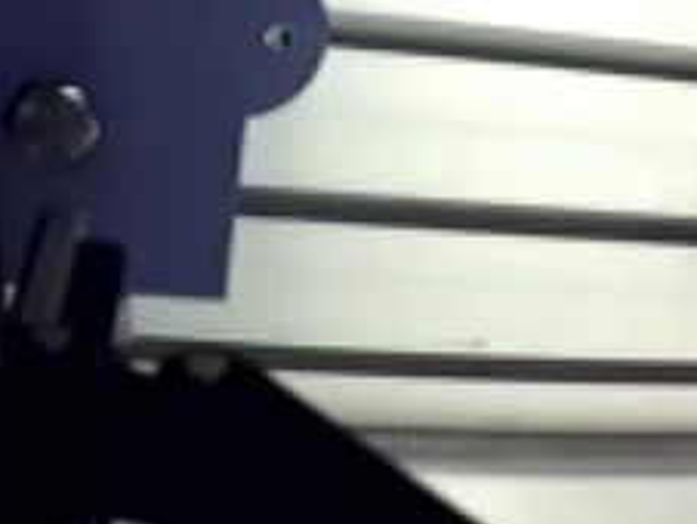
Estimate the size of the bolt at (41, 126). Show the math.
True span ~ 1.8 cm
Opposite edges: (4, 126), (100, 126)
Apparent span = 100 - 4 = 96 px
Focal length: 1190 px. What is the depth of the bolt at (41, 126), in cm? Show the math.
Depth = focal length * true span / apparent span = 1190 * 1.8 / 96 = 22.3 cm
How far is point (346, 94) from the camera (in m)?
0.302
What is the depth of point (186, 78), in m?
0.223
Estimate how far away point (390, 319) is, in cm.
33.1
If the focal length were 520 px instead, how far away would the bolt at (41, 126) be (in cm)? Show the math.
Depth = focal length * true span / apparent span = 520 * 1.8 / 96 = 9.8 cm
